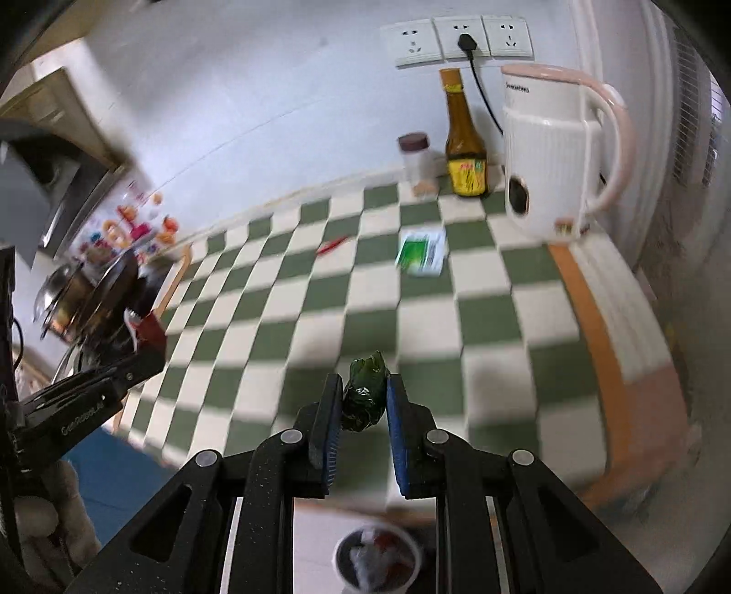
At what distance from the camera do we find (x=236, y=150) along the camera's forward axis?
0.476 meters

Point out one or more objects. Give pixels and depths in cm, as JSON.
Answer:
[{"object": "white kettle", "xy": [555, 155], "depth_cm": 24.4}, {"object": "small jar", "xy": [418, 164], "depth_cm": 46.1}, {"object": "brown sauce bottle", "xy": [464, 150], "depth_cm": 39.6}, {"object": "red chili", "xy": [332, 246], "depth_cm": 50.4}, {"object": "crumpled dark green wrapper", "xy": [364, 395], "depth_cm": 11.8}]

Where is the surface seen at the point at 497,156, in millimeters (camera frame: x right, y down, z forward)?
(271, -312, 457)

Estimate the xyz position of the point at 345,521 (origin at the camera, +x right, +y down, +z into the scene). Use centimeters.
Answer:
(-5.9, 77.4, 86.4)

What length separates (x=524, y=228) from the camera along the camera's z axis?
1.229 feet

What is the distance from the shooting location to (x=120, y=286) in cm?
52.3

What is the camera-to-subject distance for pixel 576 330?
27.2cm

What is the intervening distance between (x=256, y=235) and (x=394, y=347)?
461mm

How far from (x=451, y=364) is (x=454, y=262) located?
0.530ft

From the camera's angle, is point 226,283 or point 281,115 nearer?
point 281,115

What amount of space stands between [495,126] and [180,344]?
0.748 meters

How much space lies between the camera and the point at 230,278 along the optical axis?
0.561 m

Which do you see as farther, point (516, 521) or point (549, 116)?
point (549, 116)

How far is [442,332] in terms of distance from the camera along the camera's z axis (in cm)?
33.7

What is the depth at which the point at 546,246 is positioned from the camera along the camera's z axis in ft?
1.173

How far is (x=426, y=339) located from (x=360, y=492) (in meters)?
0.193

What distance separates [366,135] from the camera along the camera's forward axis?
0.452m

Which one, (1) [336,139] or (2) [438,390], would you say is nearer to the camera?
(2) [438,390]
